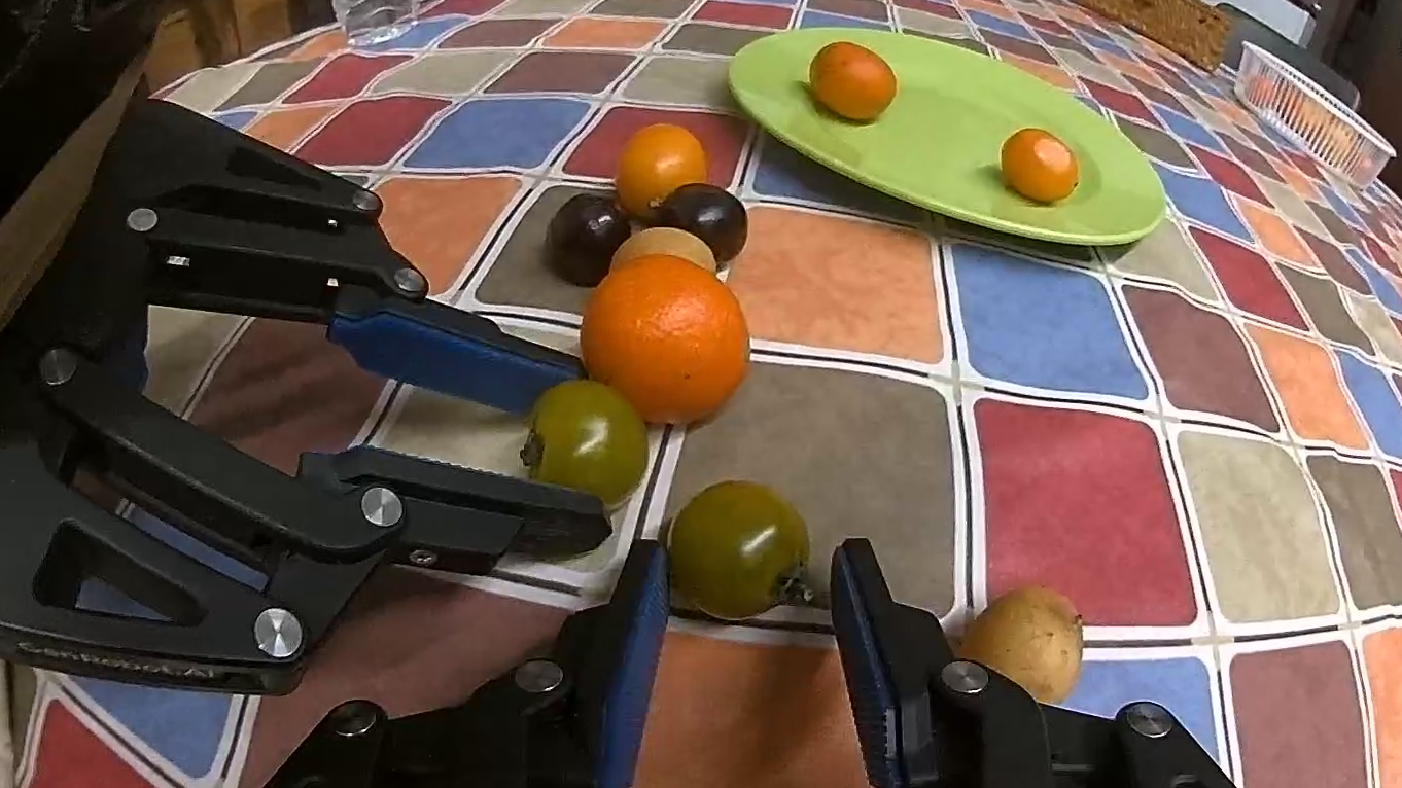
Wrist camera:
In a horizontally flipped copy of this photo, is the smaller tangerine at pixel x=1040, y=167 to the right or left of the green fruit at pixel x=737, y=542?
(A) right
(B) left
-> (B)
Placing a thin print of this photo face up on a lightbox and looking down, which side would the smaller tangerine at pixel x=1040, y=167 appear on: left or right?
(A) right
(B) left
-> (A)
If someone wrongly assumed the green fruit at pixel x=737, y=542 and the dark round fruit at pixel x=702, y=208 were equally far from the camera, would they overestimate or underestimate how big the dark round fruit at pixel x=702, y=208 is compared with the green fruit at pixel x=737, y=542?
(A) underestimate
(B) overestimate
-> (A)
